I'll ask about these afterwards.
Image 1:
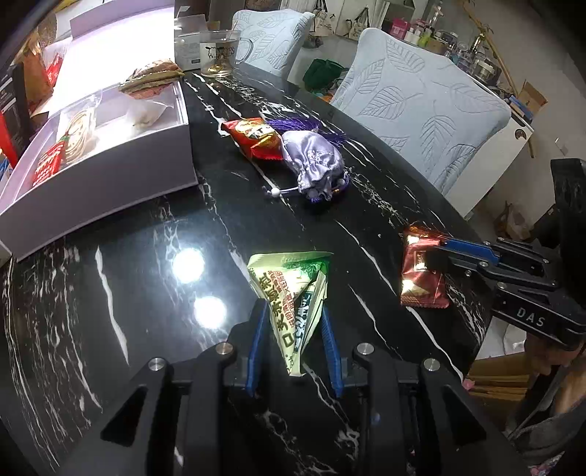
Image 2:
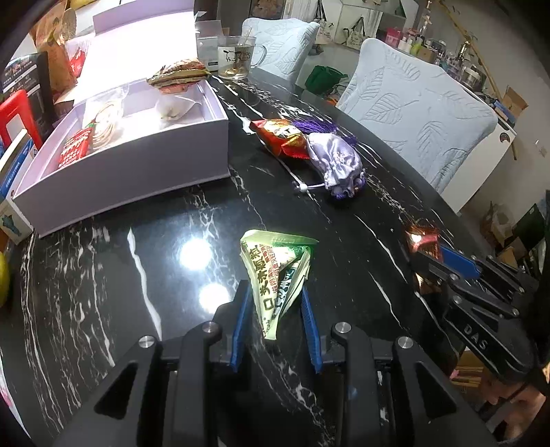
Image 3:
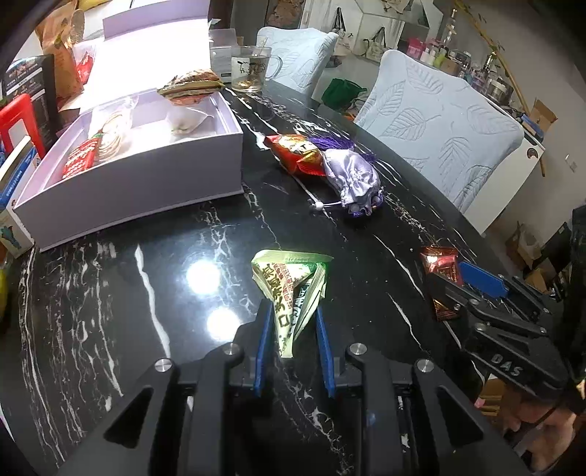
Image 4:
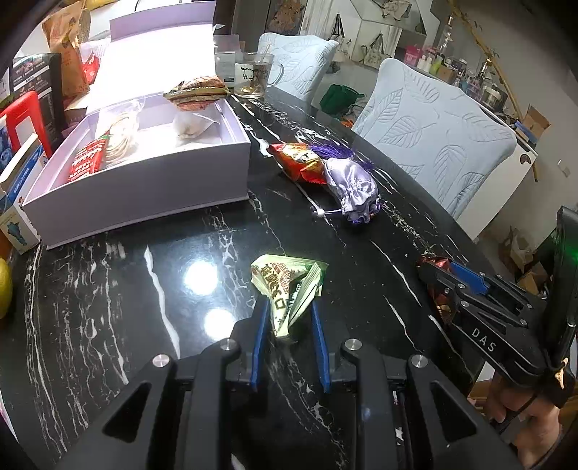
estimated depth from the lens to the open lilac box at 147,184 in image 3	14 centimetres
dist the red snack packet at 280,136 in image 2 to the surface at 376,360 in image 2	19 centimetres
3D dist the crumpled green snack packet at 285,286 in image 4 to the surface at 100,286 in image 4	14 centimetres
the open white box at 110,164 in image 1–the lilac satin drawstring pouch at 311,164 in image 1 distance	15 centimetres
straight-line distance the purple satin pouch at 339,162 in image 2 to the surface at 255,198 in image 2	8 centimetres
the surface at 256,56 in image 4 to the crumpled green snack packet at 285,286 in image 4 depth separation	22 centimetres
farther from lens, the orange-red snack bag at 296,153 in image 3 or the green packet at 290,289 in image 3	The orange-red snack bag
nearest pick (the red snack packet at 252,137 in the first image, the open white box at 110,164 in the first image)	The open white box
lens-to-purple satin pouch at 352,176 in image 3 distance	18 centimetres
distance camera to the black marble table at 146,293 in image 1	12 centimetres
